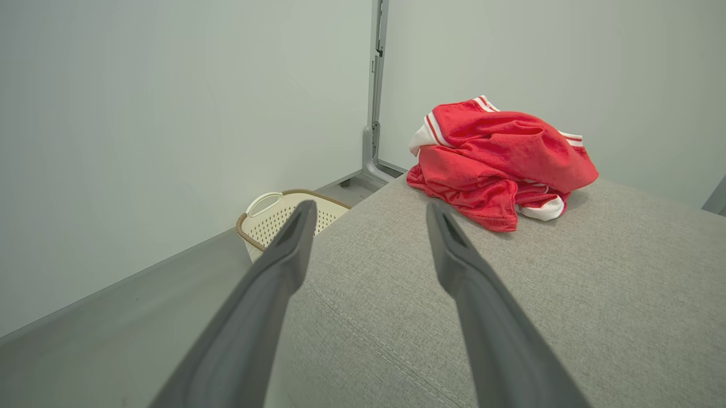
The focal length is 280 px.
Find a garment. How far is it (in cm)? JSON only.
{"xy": [502, 166], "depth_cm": 31.3}
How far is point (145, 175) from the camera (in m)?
0.545
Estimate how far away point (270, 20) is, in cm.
61.2
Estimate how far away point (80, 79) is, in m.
0.424
